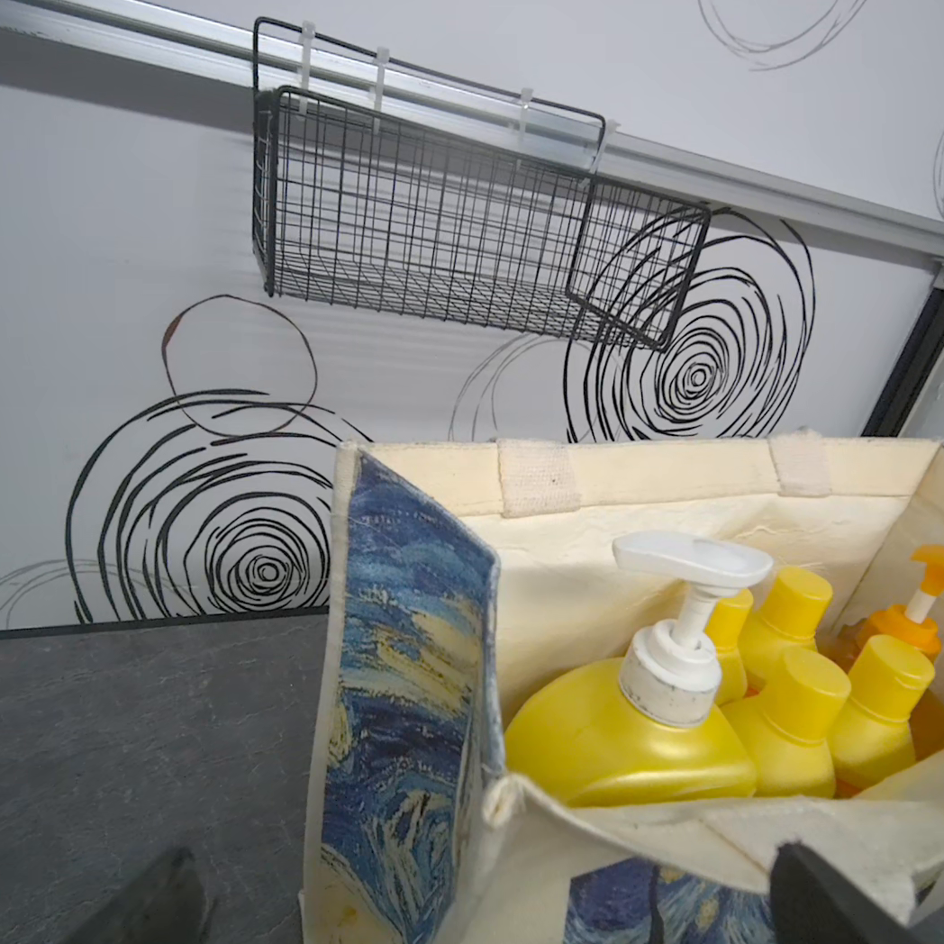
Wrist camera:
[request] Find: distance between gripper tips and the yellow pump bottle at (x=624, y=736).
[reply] 14.6 cm
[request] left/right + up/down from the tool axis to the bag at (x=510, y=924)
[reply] Right 0.8 cm, then down 9.8 cm
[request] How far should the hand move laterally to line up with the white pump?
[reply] Right 7.0 cm
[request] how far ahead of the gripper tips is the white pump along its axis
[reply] 11.3 cm
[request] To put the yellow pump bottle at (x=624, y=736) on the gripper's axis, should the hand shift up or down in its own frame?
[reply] Down
